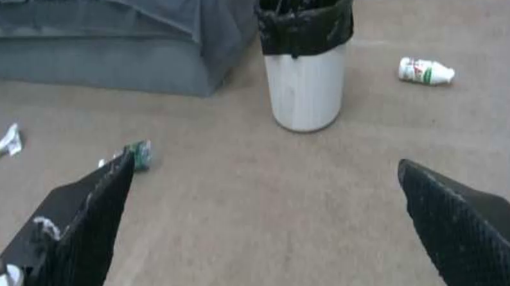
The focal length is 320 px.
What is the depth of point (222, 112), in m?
1.019
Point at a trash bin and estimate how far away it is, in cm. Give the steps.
Pixel: (305, 52)
Edge pixels: (264, 59), (345, 45)
Span in the image = sqrt((345 - 264)**2 + (59 - 45)**2) = 82 px
Actual span ~ 19.7 cm
Distance = focal length * actual span / span in the image = 320 * 19.7 / 82 = 76.9 cm
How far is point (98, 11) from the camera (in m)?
1.070
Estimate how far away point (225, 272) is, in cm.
64.3
